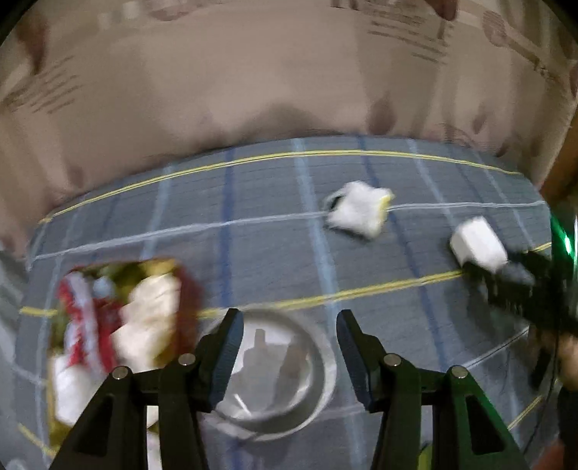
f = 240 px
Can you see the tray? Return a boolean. True
